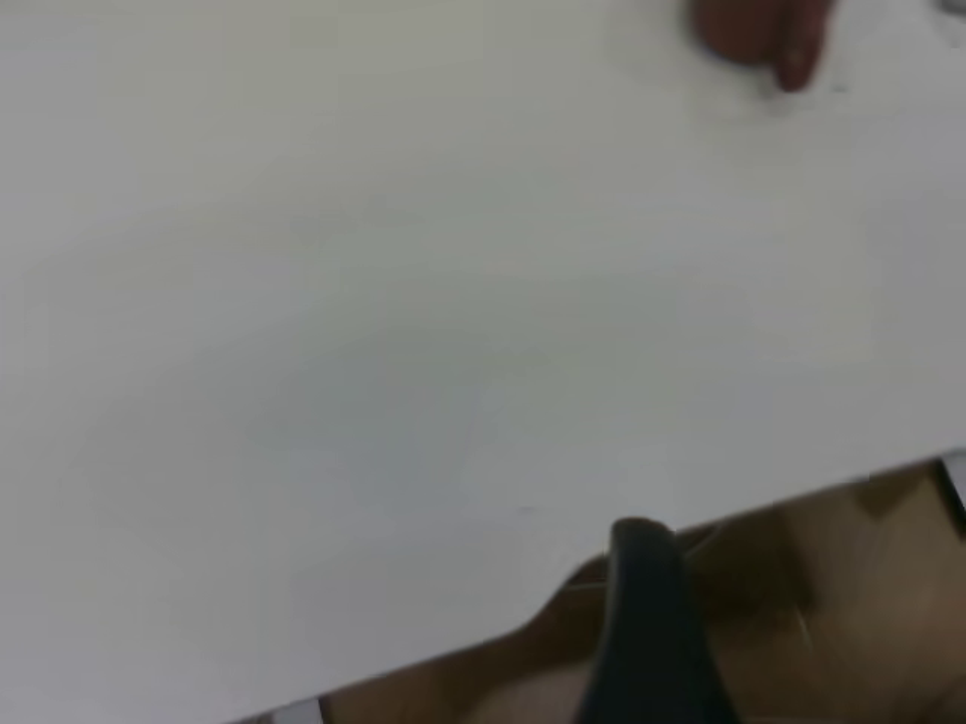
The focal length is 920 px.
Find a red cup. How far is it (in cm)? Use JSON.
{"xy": [762, 30], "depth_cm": 51.9}
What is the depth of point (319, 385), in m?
0.504
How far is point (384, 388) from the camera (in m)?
0.503
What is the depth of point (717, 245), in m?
0.527
